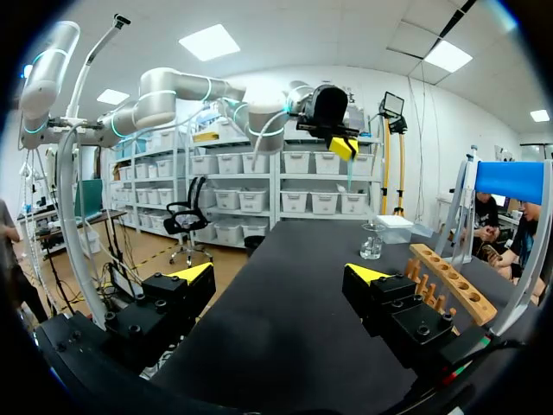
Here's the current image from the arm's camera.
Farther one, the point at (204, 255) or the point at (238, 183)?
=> The point at (238, 183)
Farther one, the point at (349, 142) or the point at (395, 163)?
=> The point at (395, 163)
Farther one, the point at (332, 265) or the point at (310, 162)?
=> The point at (310, 162)
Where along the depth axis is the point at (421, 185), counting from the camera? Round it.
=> 202 cm
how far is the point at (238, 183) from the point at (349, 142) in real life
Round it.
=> 221 cm
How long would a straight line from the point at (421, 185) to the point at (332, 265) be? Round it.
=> 252 cm
